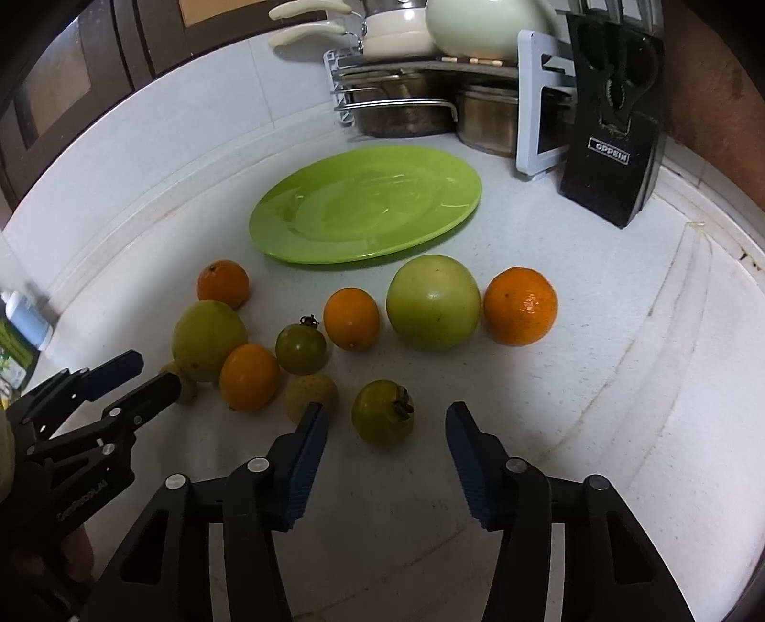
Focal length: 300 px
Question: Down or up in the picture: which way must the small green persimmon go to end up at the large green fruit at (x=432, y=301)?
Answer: up

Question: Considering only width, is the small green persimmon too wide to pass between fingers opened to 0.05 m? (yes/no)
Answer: No

